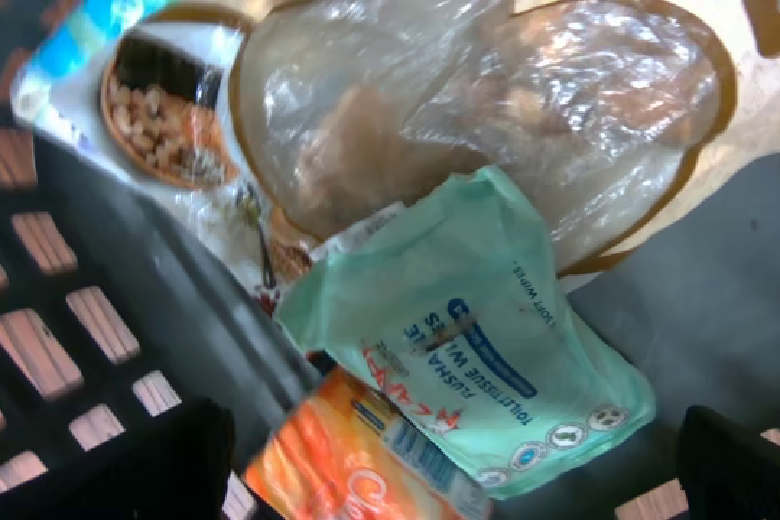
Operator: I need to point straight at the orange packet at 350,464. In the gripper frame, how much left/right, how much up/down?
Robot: Left by 3.0 cm, down by 5.0 cm
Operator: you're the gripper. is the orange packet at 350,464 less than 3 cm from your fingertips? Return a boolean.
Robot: False
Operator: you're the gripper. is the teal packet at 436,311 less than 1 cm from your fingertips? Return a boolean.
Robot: False
